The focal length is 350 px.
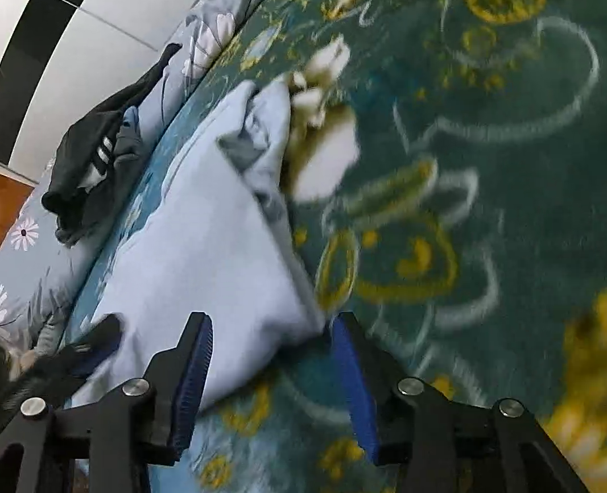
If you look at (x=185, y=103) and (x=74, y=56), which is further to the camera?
(x=74, y=56)

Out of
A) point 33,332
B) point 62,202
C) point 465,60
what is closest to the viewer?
point 465,60

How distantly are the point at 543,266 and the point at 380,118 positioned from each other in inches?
3.90

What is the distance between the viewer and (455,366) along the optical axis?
0.094m

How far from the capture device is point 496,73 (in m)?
0.109

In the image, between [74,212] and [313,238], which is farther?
[74,212]

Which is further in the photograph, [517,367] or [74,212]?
[74,212]

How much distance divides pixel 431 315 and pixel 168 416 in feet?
0.271

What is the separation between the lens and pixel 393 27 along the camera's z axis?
16.6cm

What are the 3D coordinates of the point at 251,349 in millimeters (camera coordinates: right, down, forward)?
(-22, 45, 145)

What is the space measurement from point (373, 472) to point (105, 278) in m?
0.569

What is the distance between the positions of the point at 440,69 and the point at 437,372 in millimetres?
121

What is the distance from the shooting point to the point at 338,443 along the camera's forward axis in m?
0.113

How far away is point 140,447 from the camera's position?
0.061 metres

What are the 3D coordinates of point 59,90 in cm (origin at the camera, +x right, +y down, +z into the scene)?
(-130.3, -84.2, 140.9)

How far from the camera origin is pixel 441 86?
0.128 m

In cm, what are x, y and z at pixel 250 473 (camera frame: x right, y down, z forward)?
(-2.2, 10.5, 13.5)

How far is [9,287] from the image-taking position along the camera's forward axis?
77.4 centimetres

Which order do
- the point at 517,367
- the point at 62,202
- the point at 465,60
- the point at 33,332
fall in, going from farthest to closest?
the point at 33,332, the point at 62,202, the point at 465,60, the point at 517,367

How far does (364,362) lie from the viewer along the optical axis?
0.090 m

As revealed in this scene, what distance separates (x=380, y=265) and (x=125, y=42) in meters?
1.889

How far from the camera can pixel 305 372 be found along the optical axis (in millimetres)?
138

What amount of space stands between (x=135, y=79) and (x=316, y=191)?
184.4 cm
